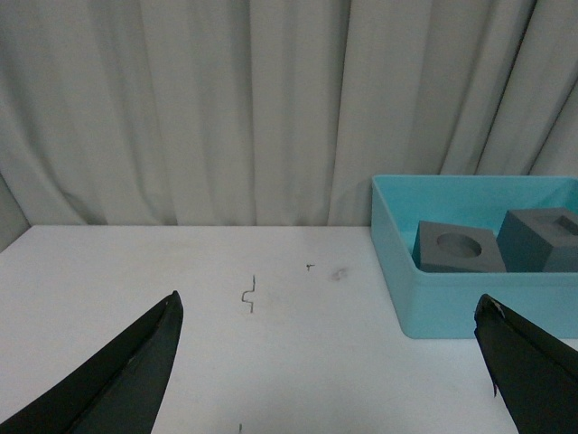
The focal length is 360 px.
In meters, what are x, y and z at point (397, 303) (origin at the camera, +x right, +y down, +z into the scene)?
(0.131, 0.097, 0.431)

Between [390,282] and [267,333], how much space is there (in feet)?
0.561

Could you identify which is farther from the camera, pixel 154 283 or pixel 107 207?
pixel 107 207

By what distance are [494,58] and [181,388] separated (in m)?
0.534

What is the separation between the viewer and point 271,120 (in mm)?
497

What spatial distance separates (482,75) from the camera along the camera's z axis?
0.463 m

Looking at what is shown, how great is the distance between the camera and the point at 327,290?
48.3cm

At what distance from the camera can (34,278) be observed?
50.8cm

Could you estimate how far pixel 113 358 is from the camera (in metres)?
0.073

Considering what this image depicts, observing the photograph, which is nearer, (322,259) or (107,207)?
(322,259)

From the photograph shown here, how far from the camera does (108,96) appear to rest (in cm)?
47.5

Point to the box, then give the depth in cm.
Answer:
(397, 271), 42.6 cm

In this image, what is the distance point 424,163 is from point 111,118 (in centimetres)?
45.9

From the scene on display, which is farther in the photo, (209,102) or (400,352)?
(209,102)

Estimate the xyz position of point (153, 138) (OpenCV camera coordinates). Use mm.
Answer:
(-197, -122, 526)

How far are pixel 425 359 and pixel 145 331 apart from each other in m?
0.379

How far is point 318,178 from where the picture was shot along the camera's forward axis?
0.558 meters

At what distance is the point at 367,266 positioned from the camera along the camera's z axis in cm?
52.4
